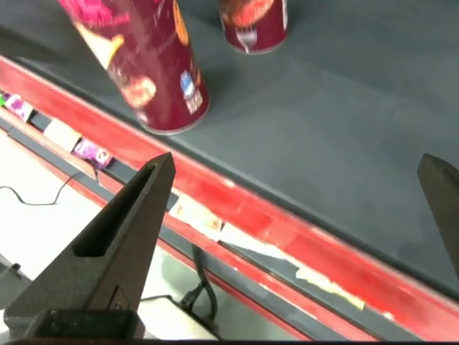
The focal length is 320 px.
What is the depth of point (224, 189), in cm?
24.5
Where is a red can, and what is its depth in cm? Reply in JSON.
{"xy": [132, 30], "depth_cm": 17.9}
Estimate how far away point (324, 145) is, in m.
0.254
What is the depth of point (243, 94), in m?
0.284
